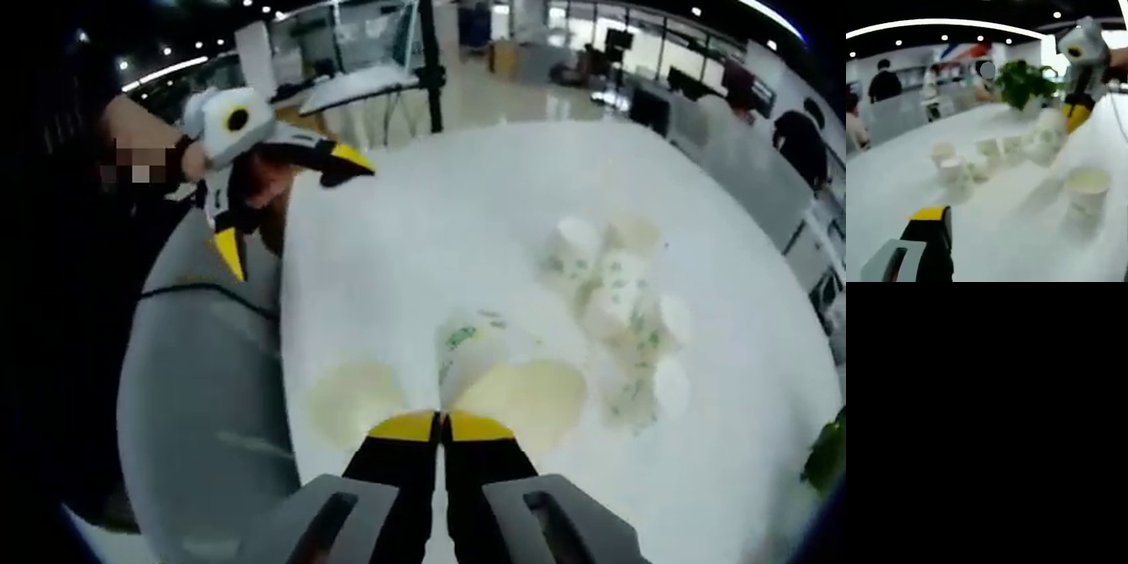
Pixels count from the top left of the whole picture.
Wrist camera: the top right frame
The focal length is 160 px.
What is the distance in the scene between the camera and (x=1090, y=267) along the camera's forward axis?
0.141m

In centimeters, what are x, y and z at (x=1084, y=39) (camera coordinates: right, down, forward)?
(13.7, -15.9, 18.4)

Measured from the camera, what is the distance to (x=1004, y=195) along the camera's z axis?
13.25 inches

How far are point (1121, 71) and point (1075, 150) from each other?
0.982 ft

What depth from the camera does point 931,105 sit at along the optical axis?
2739 millimetres

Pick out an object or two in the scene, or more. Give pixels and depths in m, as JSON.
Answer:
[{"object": "lone upright paper cup", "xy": [1086, 188], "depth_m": 0.184}]

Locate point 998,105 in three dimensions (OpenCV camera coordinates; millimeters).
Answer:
(87, -288, 1341)

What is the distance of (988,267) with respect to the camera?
19.1 centimetres

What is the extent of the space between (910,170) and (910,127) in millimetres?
637

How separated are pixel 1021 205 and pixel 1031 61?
19.815 ft

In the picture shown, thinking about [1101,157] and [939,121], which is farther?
[939,121]

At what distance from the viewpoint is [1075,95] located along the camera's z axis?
0.243 metres

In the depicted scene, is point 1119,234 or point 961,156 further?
point 961,156

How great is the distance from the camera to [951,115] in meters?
1.244

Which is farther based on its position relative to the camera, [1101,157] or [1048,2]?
[1048,2]

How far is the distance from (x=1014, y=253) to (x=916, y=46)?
5.403 meters

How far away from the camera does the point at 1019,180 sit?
373 mm

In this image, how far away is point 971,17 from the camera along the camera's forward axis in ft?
11.647
